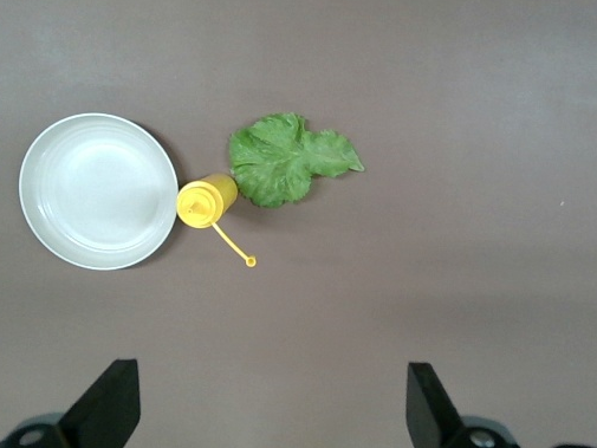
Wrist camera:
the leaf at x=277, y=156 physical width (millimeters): 141
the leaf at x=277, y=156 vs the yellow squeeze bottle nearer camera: yellow squeeze bottle
